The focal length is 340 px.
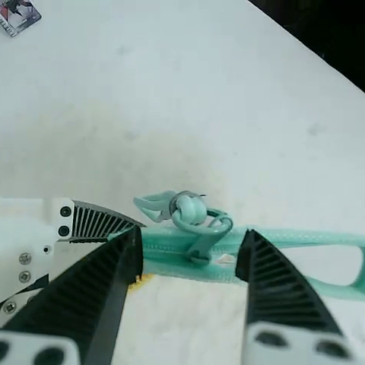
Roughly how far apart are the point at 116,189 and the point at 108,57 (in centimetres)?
17.1

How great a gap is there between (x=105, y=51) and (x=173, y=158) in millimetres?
163

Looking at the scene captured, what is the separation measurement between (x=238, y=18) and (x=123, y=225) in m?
0.370

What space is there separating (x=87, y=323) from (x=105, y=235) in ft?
0.389

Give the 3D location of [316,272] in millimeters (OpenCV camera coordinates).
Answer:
(134, 90, 350)

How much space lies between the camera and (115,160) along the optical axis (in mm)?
367

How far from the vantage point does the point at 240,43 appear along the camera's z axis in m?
0.446

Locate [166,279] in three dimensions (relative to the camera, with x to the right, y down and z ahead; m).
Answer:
(-0.015, 0.093, 0.330)

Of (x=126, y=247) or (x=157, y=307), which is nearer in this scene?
(x=126, y=247)

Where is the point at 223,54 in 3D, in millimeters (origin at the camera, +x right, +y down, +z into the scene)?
(52, -162, 436)

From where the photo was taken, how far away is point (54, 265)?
177 millimetres

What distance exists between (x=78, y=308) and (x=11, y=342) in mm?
19

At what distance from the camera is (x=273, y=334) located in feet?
0.257

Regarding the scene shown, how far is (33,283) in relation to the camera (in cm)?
16.5

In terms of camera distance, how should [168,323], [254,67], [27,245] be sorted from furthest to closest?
[254,67] → [168,323] → [27,245]

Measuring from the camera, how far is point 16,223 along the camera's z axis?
0.548ft

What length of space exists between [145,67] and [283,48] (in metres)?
0.182

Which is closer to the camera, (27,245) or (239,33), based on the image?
(27,245)

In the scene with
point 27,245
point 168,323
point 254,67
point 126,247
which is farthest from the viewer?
point 254,67

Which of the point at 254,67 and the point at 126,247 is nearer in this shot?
the point at 126,247

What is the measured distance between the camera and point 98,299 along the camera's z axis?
0.301 ft

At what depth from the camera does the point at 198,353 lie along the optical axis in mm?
308

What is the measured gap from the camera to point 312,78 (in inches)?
17.25
